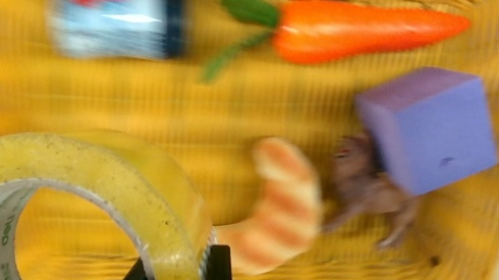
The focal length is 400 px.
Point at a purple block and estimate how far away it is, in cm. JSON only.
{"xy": [427, 118], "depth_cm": 24.6}
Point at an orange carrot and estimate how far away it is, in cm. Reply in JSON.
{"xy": [318, 30], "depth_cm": 25.3}
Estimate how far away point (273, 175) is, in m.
0.29
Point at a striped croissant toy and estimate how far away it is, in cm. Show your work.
Pixel: (279, 231)
Endpoints: (246, 273), (303, 154)
Apparent size = sqrt((303 - 246)^2 + (273 - 154)^2) = 132 px
Physical size: about 10.4 cm
Depth = focal length * physical size / apparent size = 400 * 10.4 / 132 = 31.5 cm
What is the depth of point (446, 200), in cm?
30.9
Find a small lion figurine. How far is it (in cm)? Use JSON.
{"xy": [366, 189], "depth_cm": 28.9}
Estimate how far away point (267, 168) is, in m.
0.29
